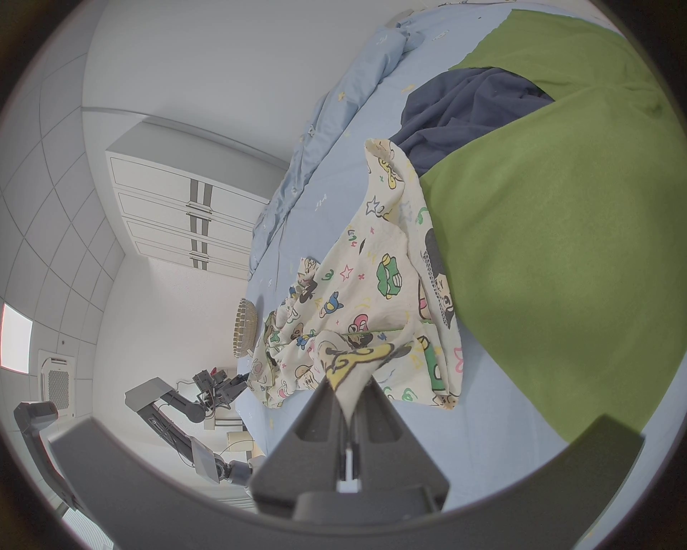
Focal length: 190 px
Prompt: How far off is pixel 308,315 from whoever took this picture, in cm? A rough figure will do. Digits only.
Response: 31

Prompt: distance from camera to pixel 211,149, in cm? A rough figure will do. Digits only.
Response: 117

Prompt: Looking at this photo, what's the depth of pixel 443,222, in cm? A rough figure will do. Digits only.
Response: 11

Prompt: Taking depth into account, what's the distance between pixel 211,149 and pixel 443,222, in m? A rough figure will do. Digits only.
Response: 1.88

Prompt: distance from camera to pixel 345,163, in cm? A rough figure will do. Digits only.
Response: 39

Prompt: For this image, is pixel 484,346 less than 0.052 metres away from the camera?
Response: no

